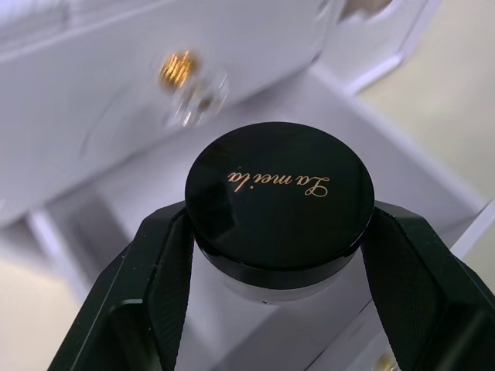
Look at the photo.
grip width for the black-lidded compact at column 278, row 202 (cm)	4.9
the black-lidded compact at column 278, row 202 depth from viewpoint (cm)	8.1
